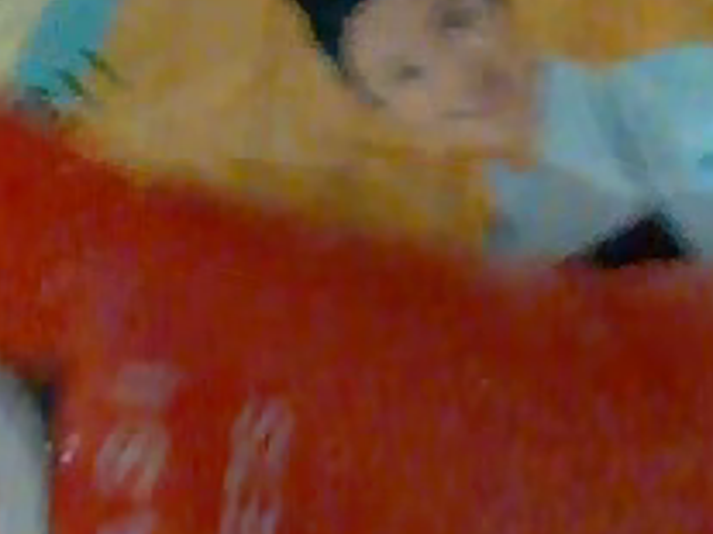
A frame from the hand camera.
how far is it the surface at <480, 501> to the surface at <235, 53>
Answer:
Approx. 0.062 meters.
The surface at <532, 225> is how far from the surface at <700, 87>?
Answer:
Approx. 0.023 meters.
Can you see whether the surface at <700, 87> or the surface at <645, 446> is farther from the camera?
Answer:
The surface at <700, 87>.
From where this photo was taken, how far away is the surface at <1, 43>?
Answer:
Approx. 0.119 meters.
Please tell me the depth of the surface at <235, 53> as seen from the camera.
Answer:
Approx. 0.116 meters.
Is the surface at <480, 501> nearer the camera than the surface at <532, 225>, or is it the reverse?
Answer:
The surface at <480, 501>.
